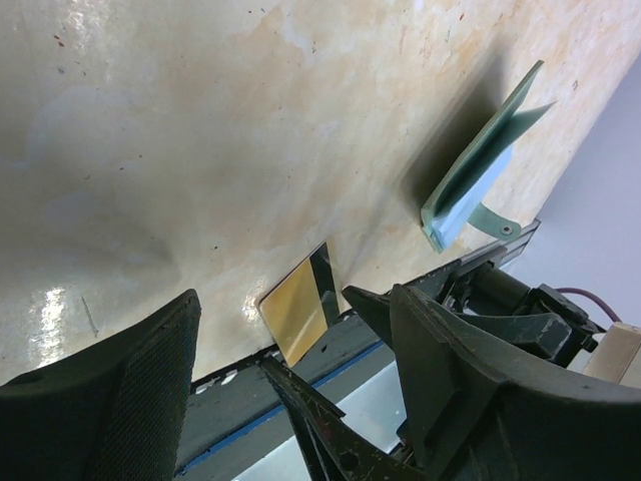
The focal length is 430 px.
camera to point (389,353) distance pls
Report lengths in millimeters. About 433 mm
Find which of point (238,324) and point (474,92) lies farther from the camera. Point (474,92)
ok so point (206,78) and point (355,85), which one is further away from the camera in this shot Point (355,85)
How far apart are point (474,92) and point (355,85) in real space, point to point? Report lengths in millimeters. About 124 mm
camera to point (250,48) distance pls
Report lengths in millimeters. About 125 mm
Checking: how far is point (428,387) from my camera right now? Report lengths in millimeters. About 115 mm
